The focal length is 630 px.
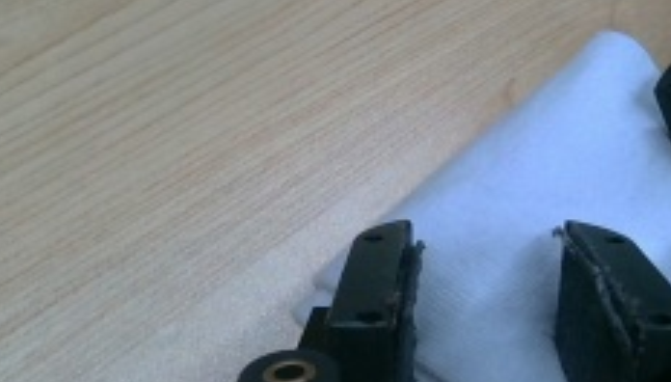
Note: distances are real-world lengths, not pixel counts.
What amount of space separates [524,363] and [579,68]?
71 mm

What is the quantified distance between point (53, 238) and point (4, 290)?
1.4cm

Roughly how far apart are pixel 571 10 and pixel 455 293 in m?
0.136

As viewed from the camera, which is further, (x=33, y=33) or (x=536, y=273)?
(x=33, y=33)

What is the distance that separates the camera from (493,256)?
9.6cm

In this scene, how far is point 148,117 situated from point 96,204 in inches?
1.06

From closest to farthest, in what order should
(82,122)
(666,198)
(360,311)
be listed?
(360,311)
(666,198)
(82,122)

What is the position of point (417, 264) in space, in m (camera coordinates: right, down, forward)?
(0.013, 0.011, 0.094)

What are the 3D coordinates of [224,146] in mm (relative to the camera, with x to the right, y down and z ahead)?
(-26, -10, 158)

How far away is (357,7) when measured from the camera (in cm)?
19.0

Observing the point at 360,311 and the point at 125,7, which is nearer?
the point at 360,311

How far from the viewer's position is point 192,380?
0.124 m

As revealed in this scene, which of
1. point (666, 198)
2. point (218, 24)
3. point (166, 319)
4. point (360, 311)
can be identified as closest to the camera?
point (360, 311)

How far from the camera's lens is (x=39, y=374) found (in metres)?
0.124

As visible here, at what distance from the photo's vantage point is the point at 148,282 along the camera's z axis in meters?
0.136

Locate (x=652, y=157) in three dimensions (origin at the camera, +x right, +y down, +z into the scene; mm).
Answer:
(61, -7, 115)

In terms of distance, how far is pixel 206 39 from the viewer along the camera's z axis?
0.179 metres

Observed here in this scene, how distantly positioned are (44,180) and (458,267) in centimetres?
10.0

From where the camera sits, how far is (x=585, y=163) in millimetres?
104

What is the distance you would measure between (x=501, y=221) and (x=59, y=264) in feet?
0.304

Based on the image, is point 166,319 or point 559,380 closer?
point 559,380

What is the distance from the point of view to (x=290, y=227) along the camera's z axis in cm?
14.5

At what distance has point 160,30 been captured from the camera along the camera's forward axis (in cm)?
18.1
